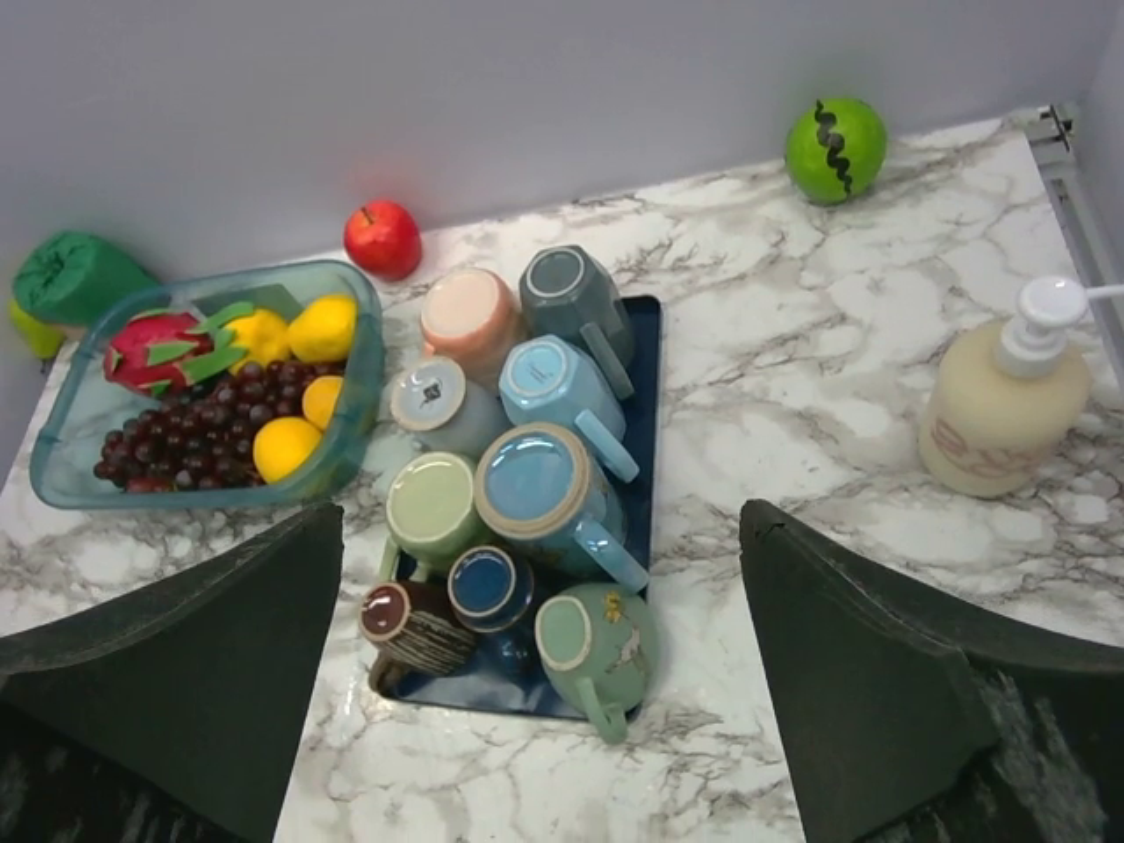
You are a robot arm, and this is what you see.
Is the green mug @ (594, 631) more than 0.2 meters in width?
No
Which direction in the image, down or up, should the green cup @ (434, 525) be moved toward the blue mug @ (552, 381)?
up
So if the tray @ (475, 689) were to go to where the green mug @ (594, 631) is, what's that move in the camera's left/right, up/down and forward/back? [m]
0.088 to the right / 0.067 up / 0.075 back
